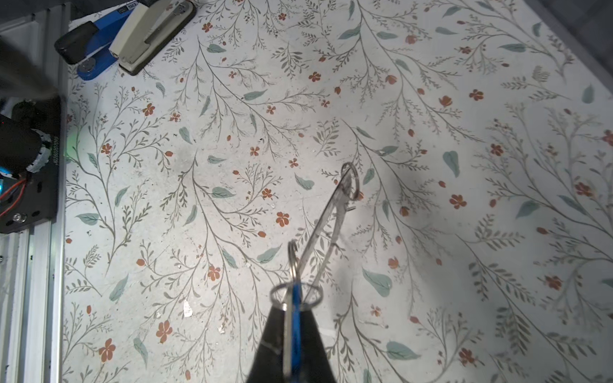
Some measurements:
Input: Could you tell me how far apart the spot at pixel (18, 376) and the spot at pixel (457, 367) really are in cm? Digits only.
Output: 45.2
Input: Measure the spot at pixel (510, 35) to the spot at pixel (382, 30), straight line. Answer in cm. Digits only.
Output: 17.4
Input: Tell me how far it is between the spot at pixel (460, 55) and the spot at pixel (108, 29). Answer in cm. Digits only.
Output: 52.1
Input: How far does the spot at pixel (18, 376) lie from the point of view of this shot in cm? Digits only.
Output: 24.8
